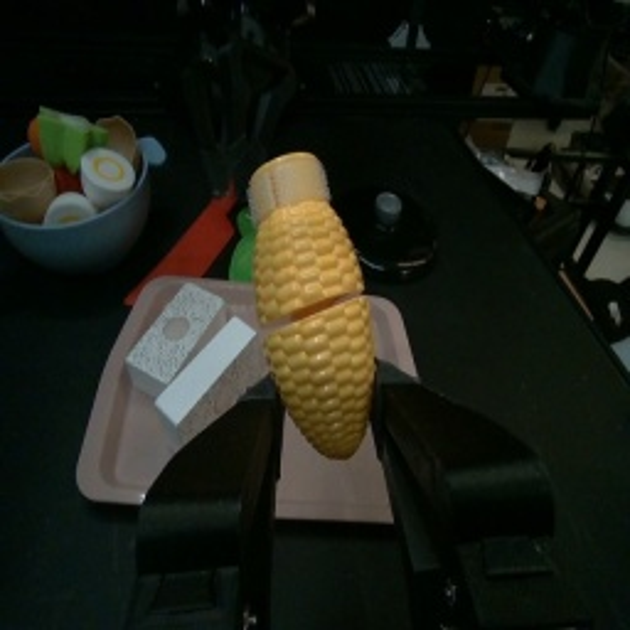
point 404,271 distance from lens	39 centimetres.
point 185,510 depth value	7 centimetres.
point 166,550 range from camera	7 centimetres.
